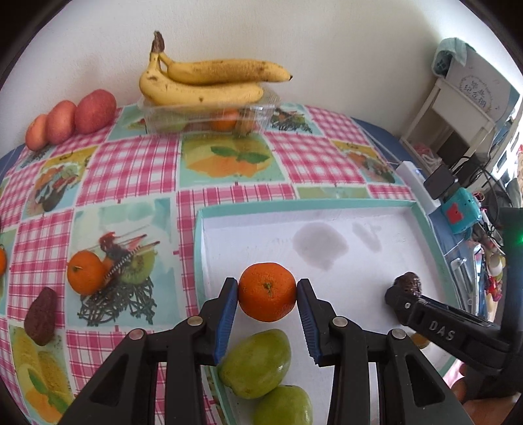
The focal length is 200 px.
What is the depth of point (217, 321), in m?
0.076
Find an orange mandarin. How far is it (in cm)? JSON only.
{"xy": [266, 292], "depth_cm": 11.2}
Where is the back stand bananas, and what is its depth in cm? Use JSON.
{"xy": [209, 79], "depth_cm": 20.4}
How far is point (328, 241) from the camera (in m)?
0.191
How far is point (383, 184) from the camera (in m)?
0.267
